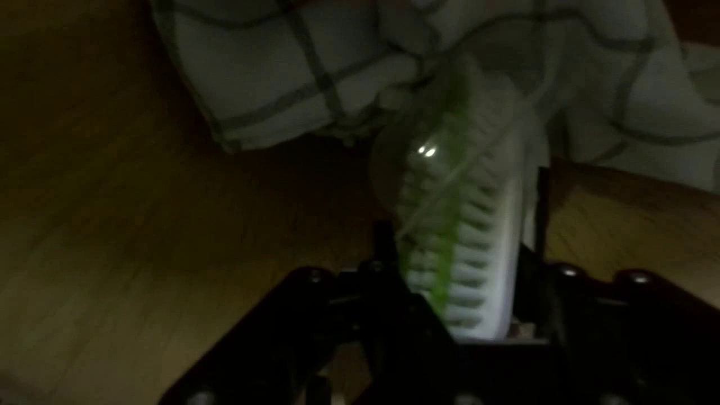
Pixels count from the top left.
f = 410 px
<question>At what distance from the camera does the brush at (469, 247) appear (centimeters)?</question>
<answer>13.2 centimeters</answer>
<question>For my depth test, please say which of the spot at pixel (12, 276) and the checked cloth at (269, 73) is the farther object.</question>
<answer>the checked cloth at (269, 73)</answer>
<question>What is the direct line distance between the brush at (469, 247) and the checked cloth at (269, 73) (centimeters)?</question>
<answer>8.1 centimeters</answer>
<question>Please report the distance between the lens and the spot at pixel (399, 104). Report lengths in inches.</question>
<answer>5.5 inches</answer>
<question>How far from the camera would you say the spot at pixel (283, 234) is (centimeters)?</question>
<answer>15.9 centimeters</answer>
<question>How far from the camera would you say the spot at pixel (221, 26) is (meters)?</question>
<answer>0.116 meters</answer>
